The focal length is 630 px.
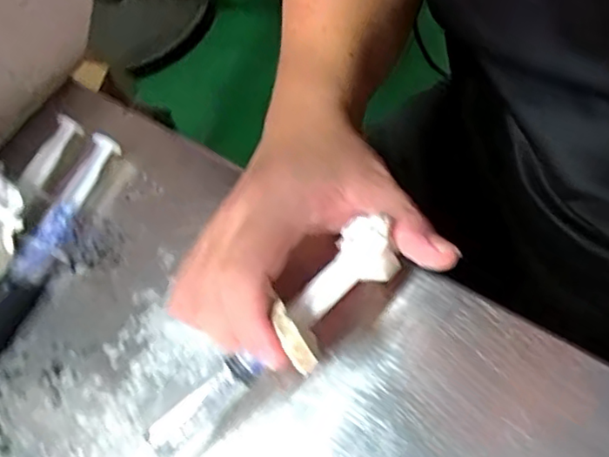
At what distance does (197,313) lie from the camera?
0.279 meters

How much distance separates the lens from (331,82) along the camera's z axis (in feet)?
1.110

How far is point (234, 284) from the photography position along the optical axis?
251mm

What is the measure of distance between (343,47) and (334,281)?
0.145 metres

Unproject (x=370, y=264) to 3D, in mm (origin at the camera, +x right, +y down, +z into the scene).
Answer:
(29, 15, 266)

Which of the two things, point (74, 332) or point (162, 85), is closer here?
point (74, 332)

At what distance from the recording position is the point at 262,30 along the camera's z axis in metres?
1.545

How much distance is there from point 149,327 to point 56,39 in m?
0.183

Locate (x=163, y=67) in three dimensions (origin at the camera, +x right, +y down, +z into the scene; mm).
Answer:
(-309, -361, 1470)

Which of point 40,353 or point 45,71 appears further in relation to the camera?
point 45,71

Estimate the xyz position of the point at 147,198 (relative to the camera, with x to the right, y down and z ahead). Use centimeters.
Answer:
(-8.8, -1.7, 37.7)

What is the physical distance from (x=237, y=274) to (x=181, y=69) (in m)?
1.264

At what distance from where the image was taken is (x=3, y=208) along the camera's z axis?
347mm

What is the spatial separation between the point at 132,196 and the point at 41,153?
0.054 metres

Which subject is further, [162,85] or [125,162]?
[162,85]

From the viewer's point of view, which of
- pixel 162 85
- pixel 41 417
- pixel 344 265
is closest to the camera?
pixel 344 265

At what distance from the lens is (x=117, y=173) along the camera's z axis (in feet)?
1.274

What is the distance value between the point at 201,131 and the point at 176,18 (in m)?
0.318

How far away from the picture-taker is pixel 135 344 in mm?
340

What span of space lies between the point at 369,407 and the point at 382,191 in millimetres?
107

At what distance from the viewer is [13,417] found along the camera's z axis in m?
0.338

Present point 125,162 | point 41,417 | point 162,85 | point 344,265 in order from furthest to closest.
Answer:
point 162,85, point 125,162, point 41,417, point 344,265

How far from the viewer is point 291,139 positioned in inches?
12.23
